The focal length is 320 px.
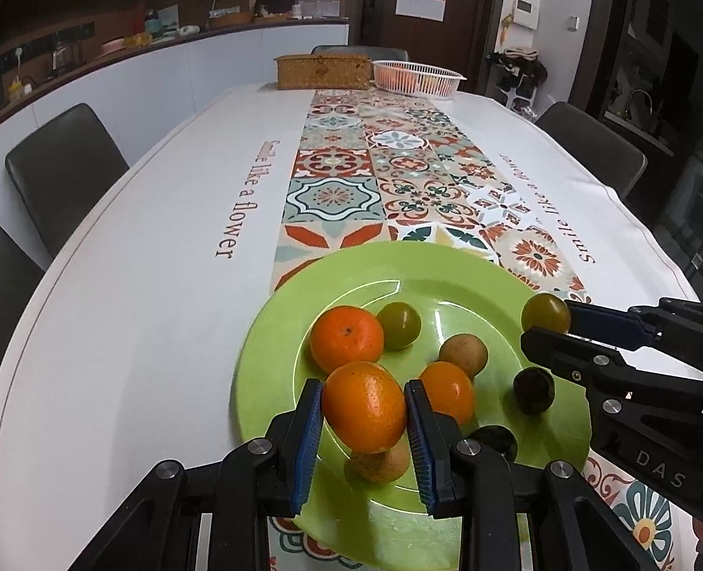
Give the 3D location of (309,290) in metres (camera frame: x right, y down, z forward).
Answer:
(-0.028, 0.003, 0.206)

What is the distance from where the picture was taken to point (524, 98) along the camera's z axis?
5.059 feet

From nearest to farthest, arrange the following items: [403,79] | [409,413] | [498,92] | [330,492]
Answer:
[409,413]
[330,492]
[403,79]
[498,92]

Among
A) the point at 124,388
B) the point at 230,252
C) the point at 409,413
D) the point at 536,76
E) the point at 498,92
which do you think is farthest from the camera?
the point at 498,92

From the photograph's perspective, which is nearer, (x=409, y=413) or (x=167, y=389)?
(x=409, y=413)

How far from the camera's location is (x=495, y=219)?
12.42 inches

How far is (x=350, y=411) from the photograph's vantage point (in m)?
0.098

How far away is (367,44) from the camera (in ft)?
5.533

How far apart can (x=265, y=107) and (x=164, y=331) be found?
0.588 meters

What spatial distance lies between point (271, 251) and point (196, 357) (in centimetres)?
11.0

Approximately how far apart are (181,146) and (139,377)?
440mm

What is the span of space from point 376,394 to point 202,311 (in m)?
0.167

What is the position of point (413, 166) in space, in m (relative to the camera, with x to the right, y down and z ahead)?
(0.080, -0.158, 0.390)

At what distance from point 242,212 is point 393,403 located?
10.40 inches

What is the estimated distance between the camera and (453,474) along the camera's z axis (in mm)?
65

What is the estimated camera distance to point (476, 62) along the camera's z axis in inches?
66.53

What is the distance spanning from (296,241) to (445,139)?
0.365 m

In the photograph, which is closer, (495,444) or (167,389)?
(495,444)

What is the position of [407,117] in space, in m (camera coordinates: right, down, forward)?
(0.108, -0.339, 0.562)

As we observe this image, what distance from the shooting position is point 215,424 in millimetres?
159

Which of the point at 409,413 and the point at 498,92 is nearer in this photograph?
the point at 409,413

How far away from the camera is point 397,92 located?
0.737 metres

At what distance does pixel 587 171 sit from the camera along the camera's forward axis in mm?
506
